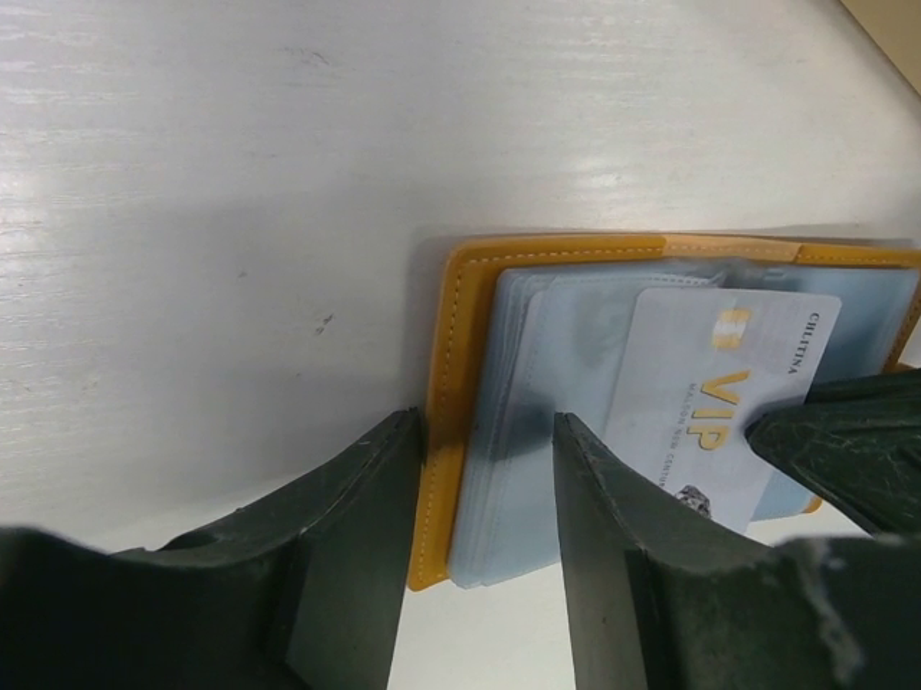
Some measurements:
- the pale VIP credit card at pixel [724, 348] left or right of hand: Right.
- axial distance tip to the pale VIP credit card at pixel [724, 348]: 22 mm.
